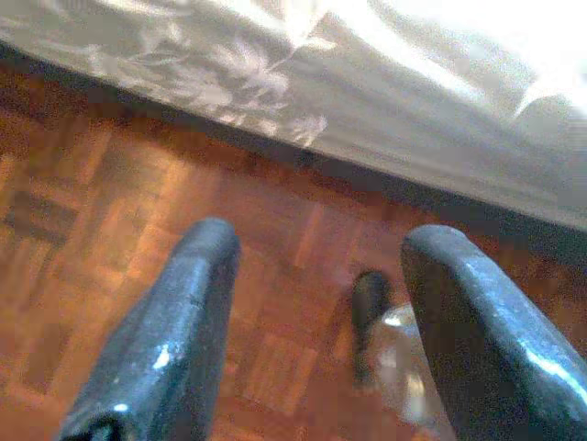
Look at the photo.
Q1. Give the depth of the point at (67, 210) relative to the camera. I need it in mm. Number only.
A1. 704

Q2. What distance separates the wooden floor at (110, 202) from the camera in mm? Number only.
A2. 700

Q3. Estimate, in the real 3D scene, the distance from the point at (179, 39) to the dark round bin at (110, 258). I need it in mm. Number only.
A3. not visible

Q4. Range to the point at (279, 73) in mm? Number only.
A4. 342

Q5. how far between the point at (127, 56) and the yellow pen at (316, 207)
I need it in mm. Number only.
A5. no yellow pen visible

